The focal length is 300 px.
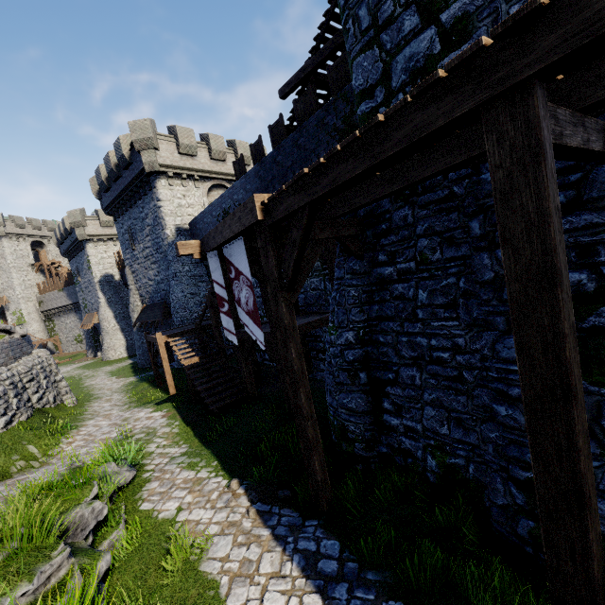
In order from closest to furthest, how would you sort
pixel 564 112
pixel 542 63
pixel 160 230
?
pixel 542 63, pixel 564 112, pixel 160 230

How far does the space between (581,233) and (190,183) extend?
77.1 feet

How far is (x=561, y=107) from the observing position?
257 centimetres

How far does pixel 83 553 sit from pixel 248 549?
2.48m

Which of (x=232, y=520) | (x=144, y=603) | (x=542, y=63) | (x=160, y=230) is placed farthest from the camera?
(x=160, y=230)

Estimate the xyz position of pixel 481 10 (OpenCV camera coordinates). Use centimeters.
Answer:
(265, -431, 447)

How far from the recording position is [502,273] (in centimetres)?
444

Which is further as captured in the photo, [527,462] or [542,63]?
[527,462]

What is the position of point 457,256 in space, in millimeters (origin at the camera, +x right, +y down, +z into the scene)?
(2583, -766, 5055)

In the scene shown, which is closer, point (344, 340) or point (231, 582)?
point (231, 582)

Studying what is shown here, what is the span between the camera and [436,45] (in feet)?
16.7

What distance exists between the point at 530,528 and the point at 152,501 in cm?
735

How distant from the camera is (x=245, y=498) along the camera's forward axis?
6.43 metres

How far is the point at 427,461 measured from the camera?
18.3 ft

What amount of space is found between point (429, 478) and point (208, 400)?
8837 mm

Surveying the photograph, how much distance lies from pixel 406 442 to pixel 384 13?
27.0ft

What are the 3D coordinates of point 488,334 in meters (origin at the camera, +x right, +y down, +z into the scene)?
(2.88, 0.49, 4.69)

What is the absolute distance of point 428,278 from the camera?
18.2 feet

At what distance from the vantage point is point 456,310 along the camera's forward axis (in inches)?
204

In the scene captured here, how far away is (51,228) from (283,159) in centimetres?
6076

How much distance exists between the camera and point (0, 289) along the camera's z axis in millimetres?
48438

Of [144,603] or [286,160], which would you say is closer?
[144,603]

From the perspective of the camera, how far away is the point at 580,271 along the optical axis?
3.70 metres
